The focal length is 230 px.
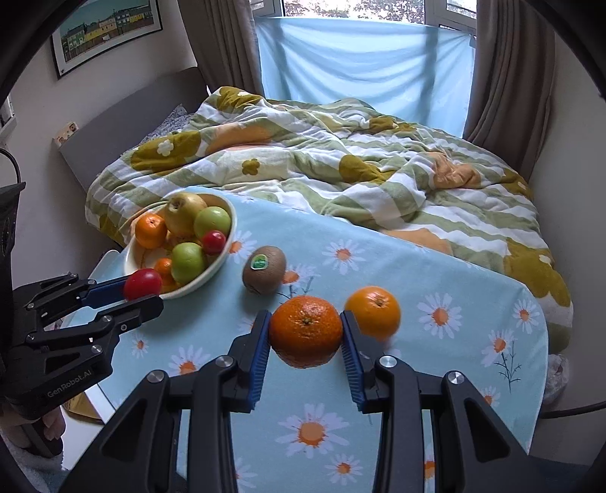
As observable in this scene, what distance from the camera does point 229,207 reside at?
12.62 inches

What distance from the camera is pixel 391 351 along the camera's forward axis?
22.0 centimetres

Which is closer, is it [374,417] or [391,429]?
[391,429]

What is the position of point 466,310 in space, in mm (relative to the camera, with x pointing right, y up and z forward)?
(202, -63, 233)

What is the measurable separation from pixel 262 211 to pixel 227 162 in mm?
502

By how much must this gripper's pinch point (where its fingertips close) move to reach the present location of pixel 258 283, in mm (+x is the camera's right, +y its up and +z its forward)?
(-51, 10, 123)

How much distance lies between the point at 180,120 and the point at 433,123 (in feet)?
4.923

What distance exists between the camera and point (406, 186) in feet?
1.818

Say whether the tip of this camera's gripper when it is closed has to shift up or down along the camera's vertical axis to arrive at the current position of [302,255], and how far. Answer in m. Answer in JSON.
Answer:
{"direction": "up", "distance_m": 0.041}

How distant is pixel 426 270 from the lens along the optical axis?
273mm

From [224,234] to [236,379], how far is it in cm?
24.7

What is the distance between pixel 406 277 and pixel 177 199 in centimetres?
33.5

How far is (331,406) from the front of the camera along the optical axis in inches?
7.64

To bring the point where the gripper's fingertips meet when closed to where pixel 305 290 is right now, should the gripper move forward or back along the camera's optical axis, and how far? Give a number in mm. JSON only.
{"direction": "forward", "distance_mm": 145}

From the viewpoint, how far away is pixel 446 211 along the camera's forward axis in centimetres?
58.7

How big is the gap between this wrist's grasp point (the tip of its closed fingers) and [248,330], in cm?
14.3

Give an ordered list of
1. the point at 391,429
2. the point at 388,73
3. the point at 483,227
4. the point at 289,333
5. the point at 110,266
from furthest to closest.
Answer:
the point at 388,73 > the point at 483,227 > the point at 110,266 > the point at 289,333 > the point at 391,429

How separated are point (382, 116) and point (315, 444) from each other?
3.941 ft

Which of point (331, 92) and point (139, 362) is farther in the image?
point (331, 92)

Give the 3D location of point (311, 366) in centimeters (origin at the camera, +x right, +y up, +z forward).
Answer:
(0.4, -5.2, 10.5)

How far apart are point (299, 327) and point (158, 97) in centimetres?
159.0

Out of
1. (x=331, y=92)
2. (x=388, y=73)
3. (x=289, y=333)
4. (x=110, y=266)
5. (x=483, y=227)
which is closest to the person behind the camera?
(x=289, y=333)

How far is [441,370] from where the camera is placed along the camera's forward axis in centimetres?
19.8

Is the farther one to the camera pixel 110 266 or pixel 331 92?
pixel 331 92

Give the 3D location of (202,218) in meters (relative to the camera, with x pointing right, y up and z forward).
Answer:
(-0.134, 0.054, 0.286)

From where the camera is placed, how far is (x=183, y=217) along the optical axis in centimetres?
29.7

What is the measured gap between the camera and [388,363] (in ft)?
0.240
